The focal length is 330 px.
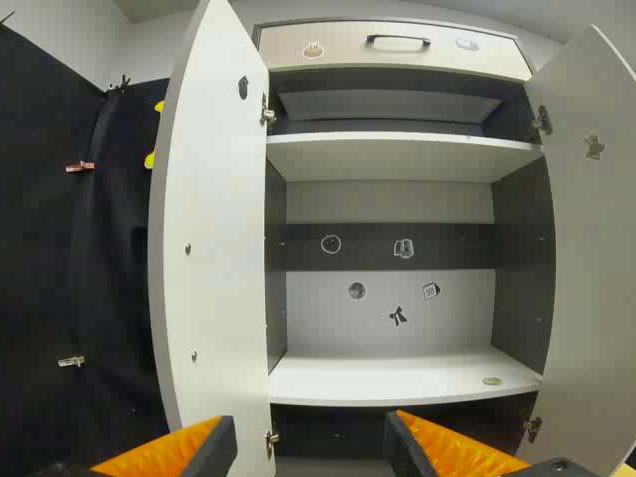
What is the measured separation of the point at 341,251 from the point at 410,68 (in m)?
0.467

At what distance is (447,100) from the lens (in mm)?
622

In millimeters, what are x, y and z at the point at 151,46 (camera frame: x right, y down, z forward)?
(-798, -1108, 1146)

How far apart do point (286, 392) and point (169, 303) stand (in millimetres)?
321

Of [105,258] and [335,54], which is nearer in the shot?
[335,54]

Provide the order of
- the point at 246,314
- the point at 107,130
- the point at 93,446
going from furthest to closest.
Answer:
the point at 107,130, the point at 93,446, the point at 246,314

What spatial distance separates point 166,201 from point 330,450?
23.18 inches

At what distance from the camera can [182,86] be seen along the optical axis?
0.227 meters

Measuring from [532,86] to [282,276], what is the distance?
69.2 centimetres

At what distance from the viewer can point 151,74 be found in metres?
1.084

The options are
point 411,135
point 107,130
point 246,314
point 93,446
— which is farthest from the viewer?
point 107,130

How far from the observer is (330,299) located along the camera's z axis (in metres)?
0.701

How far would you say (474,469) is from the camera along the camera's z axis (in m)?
0.072

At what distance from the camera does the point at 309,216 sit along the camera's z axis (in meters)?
0.726

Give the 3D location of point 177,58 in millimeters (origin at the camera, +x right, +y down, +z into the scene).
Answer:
(-123, -188, 225)

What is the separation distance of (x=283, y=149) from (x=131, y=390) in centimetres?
98.8

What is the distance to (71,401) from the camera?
65.4 centimetres

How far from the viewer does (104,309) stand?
86.4 centimetres

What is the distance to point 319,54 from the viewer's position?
51.7 cm

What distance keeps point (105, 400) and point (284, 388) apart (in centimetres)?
81.7

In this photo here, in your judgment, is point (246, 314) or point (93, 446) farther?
point (93, 446)

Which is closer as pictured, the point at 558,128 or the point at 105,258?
the point at 558,128

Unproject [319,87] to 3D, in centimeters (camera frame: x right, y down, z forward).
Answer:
(0.5, -35.9, 60.0)
